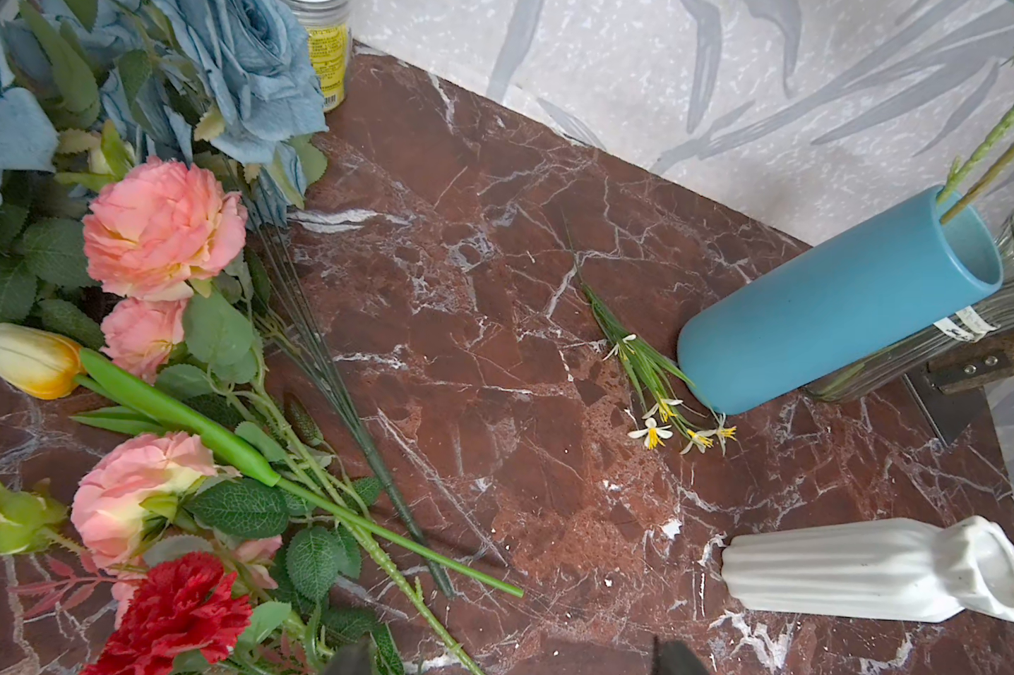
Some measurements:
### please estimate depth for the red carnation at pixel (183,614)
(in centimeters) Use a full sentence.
The red carnation at pixel (183,614) lies at roughly 19.6 cm from the camera.

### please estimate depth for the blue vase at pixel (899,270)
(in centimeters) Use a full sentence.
The blue vase at pixel (899,270) lies at roughly 29.9 cm from the camera.

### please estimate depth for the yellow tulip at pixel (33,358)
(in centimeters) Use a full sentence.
The yellow tulip at pixel (33,358) lies at roughly 25.0 cm from the camera.

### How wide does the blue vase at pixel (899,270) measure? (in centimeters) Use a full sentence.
The blue vase at pixel (899,270) is roughly 8.3 cm across.

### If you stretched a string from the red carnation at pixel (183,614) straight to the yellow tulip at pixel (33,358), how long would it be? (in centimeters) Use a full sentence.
The direct distance between the red carnation at pixel (183,614) and the yellow tulip at pixel (33,358) works out to 16.5 cm.

